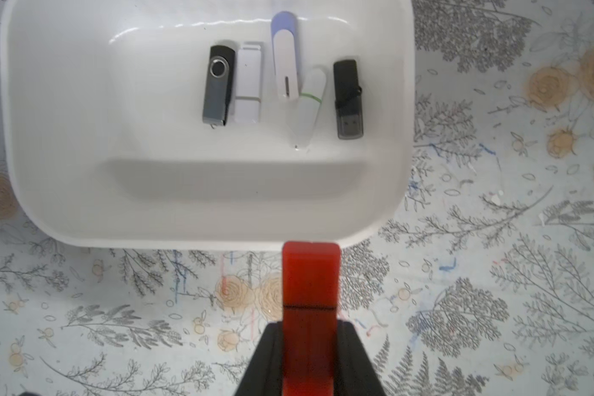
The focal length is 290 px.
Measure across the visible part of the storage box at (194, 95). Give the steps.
Actual span ~ 24.9 cm
Endpoints: (1, 105), (414, 84)
Apparent span = sqrt((414 - 1)**2 + (105 - 84)**2) = 414 px
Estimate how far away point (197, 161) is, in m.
0.23
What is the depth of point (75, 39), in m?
0.21
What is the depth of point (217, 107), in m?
0.22
